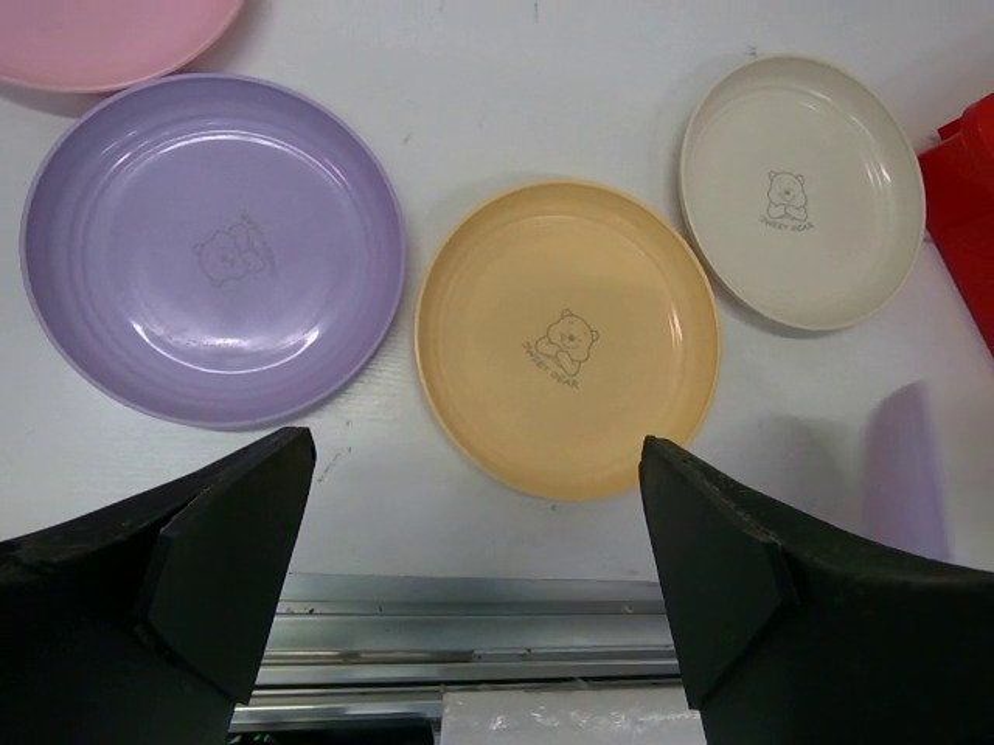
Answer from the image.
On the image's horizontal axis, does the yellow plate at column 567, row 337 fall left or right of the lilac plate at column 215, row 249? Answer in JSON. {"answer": "right"}
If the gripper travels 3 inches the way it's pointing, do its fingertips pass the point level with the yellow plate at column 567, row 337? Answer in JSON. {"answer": false}
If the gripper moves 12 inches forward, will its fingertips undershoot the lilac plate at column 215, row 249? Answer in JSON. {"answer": false}
